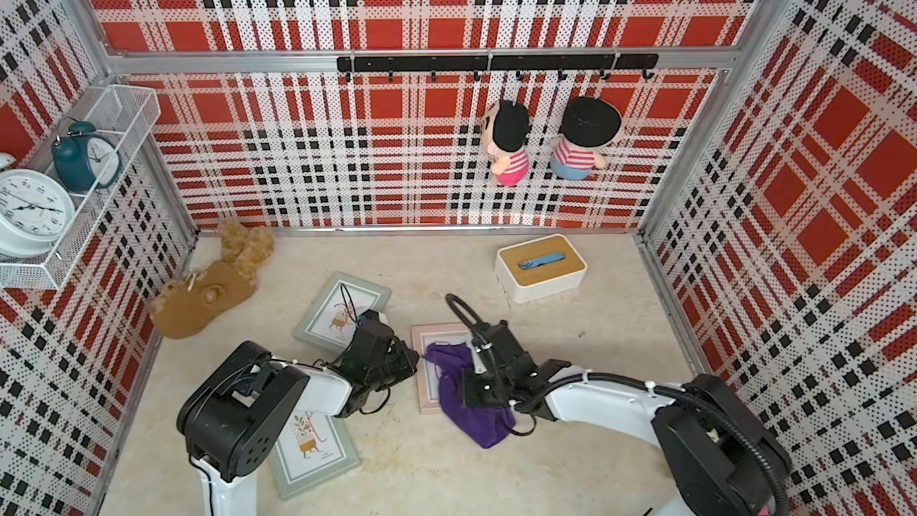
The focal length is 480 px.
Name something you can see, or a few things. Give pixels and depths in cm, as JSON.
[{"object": "teal alarm clock", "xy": [86, 160], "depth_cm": 72.1}, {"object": "black hook rail", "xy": [646, 63], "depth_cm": 90.0}, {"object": "brown plush toy", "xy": [188, 304], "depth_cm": 98.1}, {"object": "doll with blue clothes", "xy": [590, 124], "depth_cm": 94.0}, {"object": "doll with pink clothes", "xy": [506, 127], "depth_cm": 94.9}, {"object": "white wire shelf basket", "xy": [126, 115], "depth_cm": 92.1}]
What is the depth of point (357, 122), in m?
1.049
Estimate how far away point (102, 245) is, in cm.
92.6
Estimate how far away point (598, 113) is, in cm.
95.1
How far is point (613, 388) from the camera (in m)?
0.580
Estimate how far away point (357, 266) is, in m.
1.180
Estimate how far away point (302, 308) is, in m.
1.087
